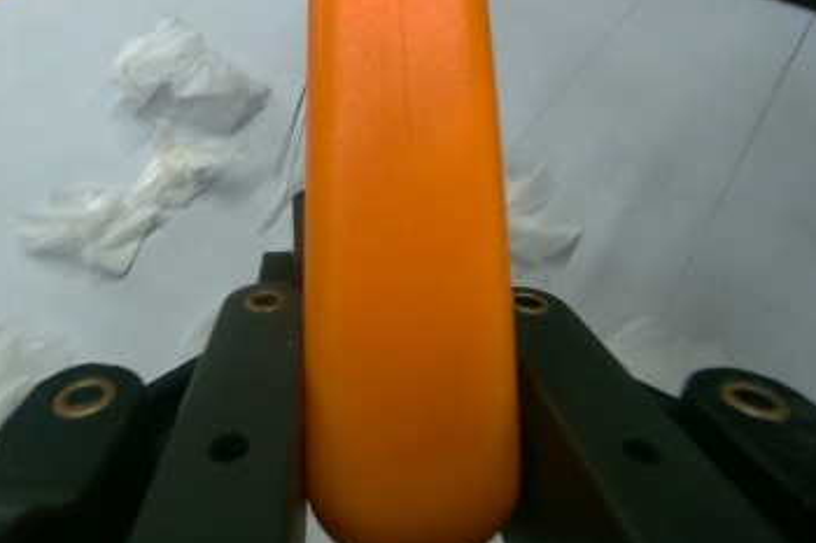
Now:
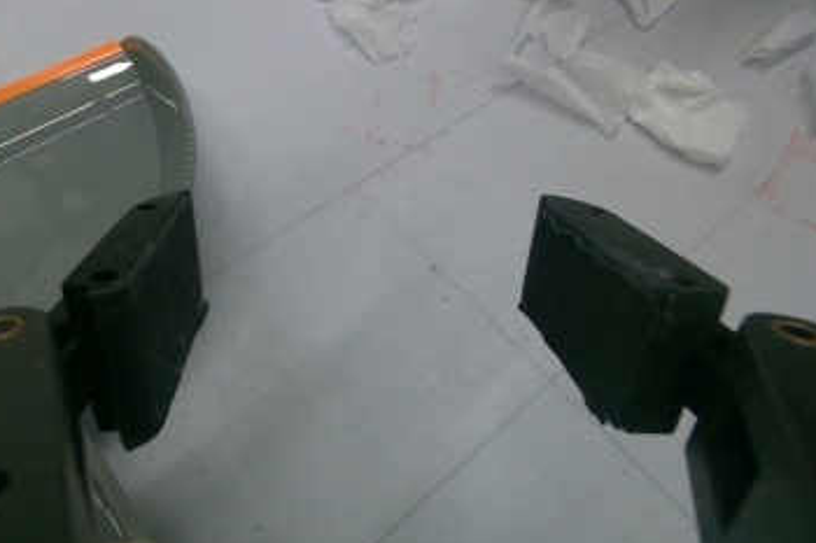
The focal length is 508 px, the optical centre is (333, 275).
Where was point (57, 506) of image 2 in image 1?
on the gripper
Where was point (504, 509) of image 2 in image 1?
out of view
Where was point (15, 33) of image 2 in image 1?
out of view
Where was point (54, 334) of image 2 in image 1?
on the gripper
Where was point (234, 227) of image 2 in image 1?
out of view
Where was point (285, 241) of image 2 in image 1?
out of view
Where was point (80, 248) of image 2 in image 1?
out of view
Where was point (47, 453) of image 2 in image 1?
on the gripper
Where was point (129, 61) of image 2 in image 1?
out of view
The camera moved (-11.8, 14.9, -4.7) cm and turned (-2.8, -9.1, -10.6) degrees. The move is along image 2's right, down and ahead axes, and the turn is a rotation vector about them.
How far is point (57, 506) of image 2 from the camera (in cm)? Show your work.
Same point in image 1: it moves with the camera, so can't triangulate
Depth by eye ≈ 4.9 cm
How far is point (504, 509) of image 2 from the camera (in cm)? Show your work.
Same point in image 1: out of view, so can't triangulate
Depth by eye ≈ 13.3 cm
